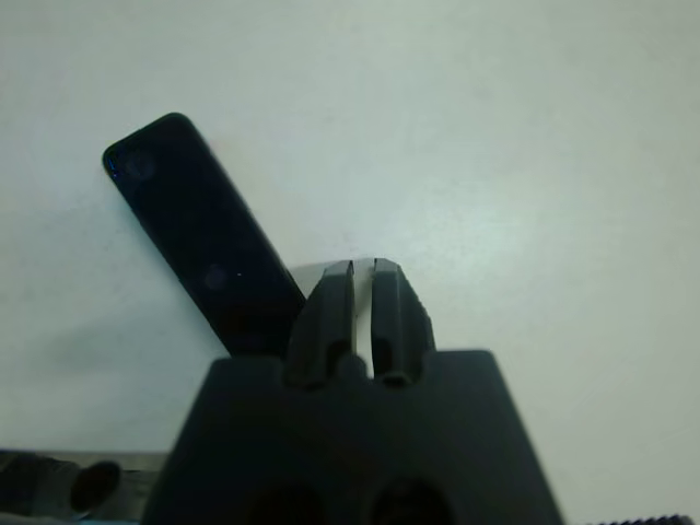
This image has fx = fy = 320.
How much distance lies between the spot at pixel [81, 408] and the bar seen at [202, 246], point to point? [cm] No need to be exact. 7 cm.
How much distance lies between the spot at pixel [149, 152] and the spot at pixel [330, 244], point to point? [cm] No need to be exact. 6 cm.
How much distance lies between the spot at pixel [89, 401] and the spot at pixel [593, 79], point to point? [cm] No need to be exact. 23 cm.
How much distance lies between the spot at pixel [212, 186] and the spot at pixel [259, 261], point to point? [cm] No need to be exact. 3 cm.
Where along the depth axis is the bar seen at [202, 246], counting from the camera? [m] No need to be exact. 0.11 m.
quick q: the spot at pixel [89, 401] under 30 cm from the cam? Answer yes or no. Yes.
